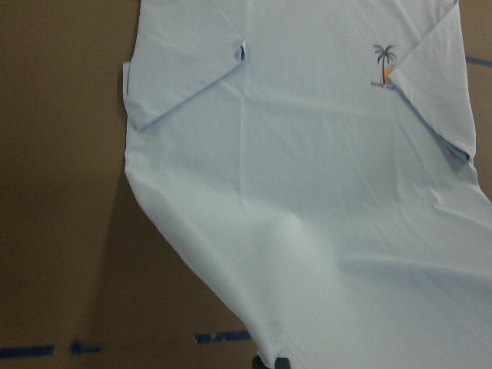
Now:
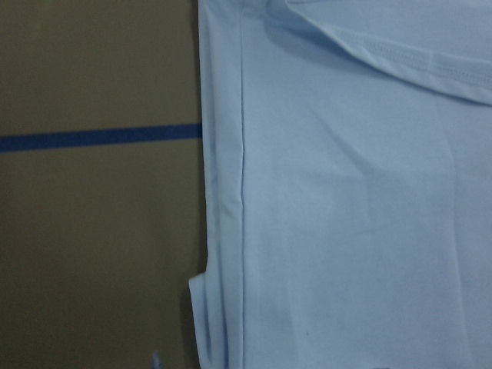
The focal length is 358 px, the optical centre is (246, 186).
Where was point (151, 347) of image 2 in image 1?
[101, 93]
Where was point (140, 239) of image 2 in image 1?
[102, 47]
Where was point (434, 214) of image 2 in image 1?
[249, 71]
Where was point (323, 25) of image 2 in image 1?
out of view
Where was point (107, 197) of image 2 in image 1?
[89, 24]
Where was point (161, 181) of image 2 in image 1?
[116, 24]
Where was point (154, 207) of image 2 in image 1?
[111, 35]
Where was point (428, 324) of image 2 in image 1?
[232, 116]
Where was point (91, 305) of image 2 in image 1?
[76, 69]
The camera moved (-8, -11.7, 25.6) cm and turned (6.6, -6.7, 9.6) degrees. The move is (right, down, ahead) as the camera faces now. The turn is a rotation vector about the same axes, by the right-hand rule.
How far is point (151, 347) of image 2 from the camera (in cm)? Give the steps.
Match in image 1: (101, 93)
Lens distortion: small
Corrected for the turn = (101, 93) rotated by (-6.6, 6.7, -9.6) degrees = (141, 159)
Parallax in y = 159 − 347 = -188 px
Pixels from centre = 159 − 186 = -27 px
Depth = (focal length × move down − pixels from centre × move ahead) / parallax = (358 × (-11.7) − (-27) × 25.6) / (-188) = (-4188.6 − (-691.2)) / (-188) = -3497.4 / (-188) = 18.6 cm
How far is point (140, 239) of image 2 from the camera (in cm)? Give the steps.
Match in image 1: (102, 47)
Lens distortion: small
Corrected for the turn = (102, 47) rotated by (-6.6, 6.7, -9.6) degrees = (136, 117)
Parallax in y = 117 − 239 = -122 px
Pixels from centre = 117 − 186 = -69 px
Depth = (focal length × move down − pixels from centre × move ahead) / parallax = (358 × (-11.7) − (-69) × 25.6) / (-122) = (-4188.6 − (-1766.4)) / (-122) = -2422.2 / (-122) = 19.9 cm
